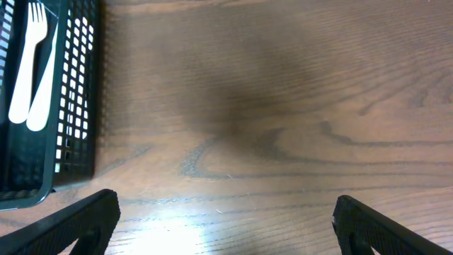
Q: Depth of the white plastic utensil at (38, 114) from the viewer?
A: Around 28 cm
Q: What is the lateral distance, with direction, from the gripper tips to the white fork at (37, 23)?
A: 25 cm to the left
Q: How much farther forward along the gripper's pointing direction is the white fork at (37, 23) than the fingertips?
A: Around 26 cm
